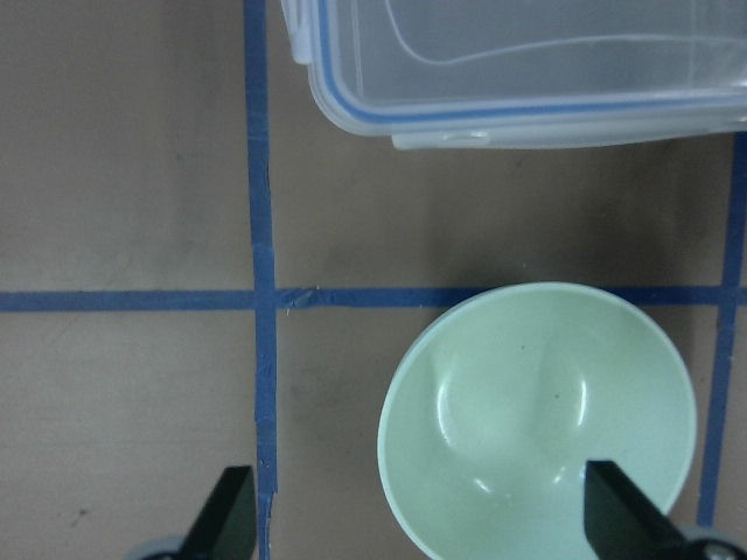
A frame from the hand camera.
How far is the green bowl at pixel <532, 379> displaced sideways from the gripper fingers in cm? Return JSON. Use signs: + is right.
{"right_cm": 6.7}

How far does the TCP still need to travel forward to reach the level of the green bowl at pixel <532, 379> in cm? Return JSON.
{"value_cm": 11.5}

